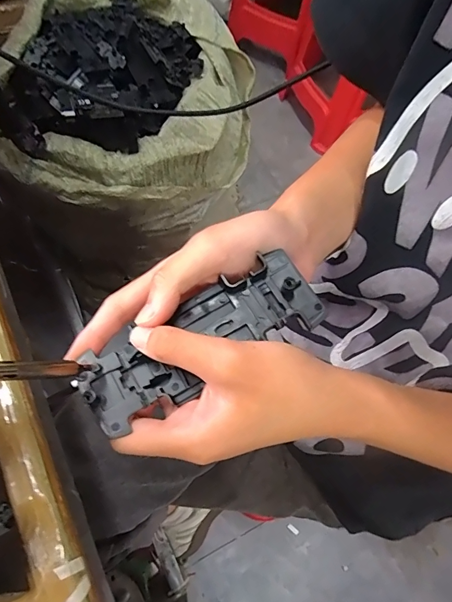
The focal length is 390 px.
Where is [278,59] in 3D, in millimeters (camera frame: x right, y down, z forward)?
(179, -857, 1522)

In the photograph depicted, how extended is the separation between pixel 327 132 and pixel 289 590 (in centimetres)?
130.2

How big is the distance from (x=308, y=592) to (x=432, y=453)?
0.80m

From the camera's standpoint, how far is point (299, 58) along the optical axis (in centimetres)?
137.9

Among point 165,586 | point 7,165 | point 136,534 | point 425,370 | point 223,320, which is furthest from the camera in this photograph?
point 165,586

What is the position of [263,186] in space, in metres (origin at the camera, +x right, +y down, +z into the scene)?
(0.113, -0.358, 1.305)

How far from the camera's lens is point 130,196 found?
633mm

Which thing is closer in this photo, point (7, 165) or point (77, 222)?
point (7, 165)

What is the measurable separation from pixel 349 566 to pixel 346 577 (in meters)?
0.02

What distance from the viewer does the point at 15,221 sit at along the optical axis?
93.0cm

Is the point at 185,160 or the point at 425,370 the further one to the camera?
the point at 185,160

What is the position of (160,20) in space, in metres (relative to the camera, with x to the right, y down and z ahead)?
(-0.121, -0.493, 0.741)

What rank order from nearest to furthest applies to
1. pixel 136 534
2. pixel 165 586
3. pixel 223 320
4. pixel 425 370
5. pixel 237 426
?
pixel 237 426, pixel 223 320, pixel 425 370, pixel 136 534, pixel 165 586

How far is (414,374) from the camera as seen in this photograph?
30.1 cm

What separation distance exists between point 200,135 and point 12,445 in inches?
24.17

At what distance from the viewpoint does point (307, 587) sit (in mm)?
790

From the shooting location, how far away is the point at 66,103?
57.2cm

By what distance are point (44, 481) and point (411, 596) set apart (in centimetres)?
98.7

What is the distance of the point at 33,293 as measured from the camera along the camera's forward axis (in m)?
0.95

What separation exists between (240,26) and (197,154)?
1.12 m

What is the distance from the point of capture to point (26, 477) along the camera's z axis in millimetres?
161

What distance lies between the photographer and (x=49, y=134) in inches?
24.18
